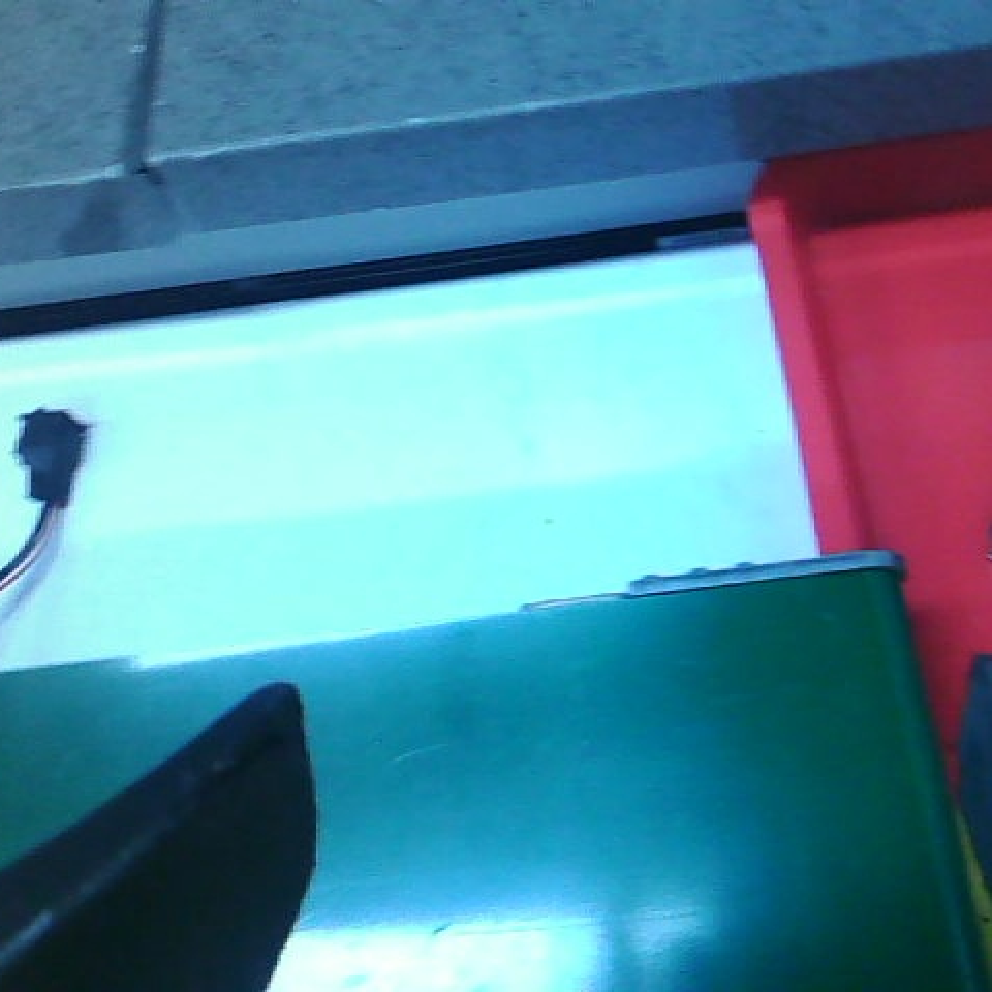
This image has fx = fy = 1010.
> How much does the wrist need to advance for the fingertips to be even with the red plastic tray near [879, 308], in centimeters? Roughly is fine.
31 cm
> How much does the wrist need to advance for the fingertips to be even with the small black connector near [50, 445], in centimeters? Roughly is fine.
28 cm
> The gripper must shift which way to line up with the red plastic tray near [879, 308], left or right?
Right
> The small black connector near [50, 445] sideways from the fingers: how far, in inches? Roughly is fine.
Left: 9 in
